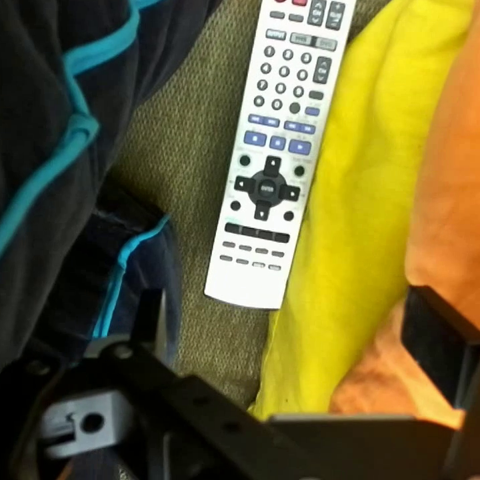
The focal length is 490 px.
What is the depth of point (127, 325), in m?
0.256
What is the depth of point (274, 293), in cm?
31.4
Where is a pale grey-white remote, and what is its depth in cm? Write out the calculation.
Pixel: (303, 25)
Edges: (235, 138), (317, 157)
Size in pixels = √((317 - 235)² + (157 - 138)²) = 84 px
Physical size ≈ 4.9 cm
Depth = focal length · physical size / size in pixels = 490 · 4.9 / 84 = 28.6 cm
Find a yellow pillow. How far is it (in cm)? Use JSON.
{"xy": [348, 282], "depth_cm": 26.3}
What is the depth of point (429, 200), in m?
0.181
